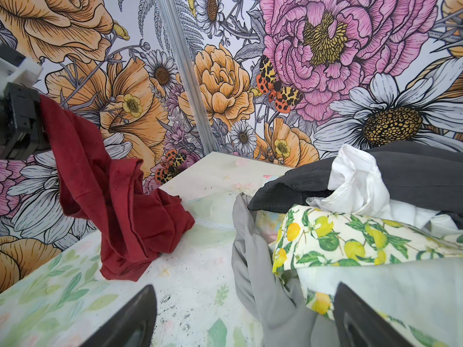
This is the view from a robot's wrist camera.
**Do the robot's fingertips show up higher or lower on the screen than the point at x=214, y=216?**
lower

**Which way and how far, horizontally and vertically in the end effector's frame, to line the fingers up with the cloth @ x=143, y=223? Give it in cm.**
19.9 left / 15.4 down

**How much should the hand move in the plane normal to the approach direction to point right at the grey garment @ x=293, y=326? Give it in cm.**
5.8 right / 15.1 down

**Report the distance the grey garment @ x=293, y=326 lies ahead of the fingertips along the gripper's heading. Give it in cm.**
6.8

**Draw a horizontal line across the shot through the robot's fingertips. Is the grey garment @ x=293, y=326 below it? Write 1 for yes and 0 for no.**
1

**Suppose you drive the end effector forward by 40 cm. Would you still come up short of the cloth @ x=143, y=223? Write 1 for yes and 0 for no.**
0

